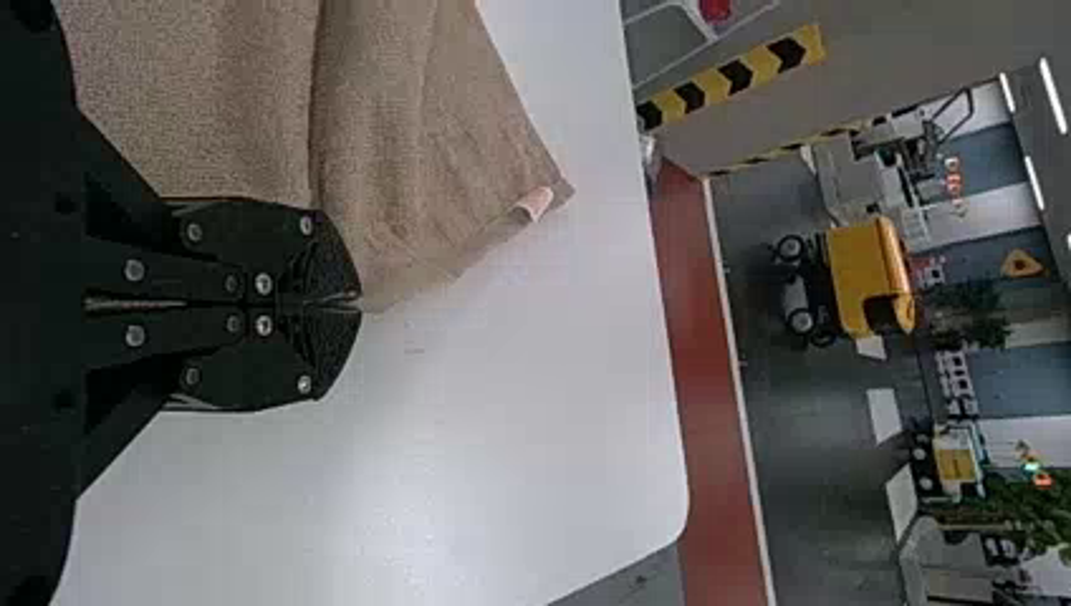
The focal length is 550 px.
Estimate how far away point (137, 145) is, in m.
0.19
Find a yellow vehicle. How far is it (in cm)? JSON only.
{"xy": [844, 296], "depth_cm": 357.5}
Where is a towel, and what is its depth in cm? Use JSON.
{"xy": [337, 107], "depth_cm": 24.4}
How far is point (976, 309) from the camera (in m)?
11.65
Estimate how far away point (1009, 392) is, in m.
11.68
